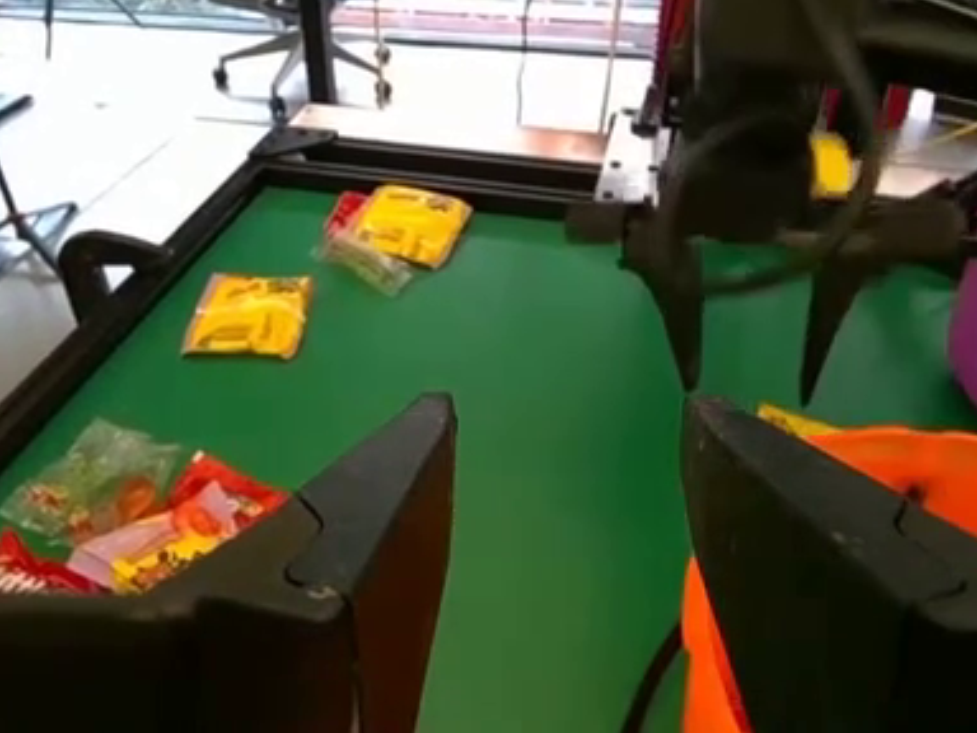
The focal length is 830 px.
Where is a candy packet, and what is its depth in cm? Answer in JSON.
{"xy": [95, 489], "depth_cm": 41.3}
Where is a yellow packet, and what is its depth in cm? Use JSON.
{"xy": [248, 319], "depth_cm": 53.0}
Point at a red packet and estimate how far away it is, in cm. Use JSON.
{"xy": [11, 573], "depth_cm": 36.8}
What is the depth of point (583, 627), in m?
0.361
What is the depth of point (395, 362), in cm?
50.8
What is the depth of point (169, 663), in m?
0.036
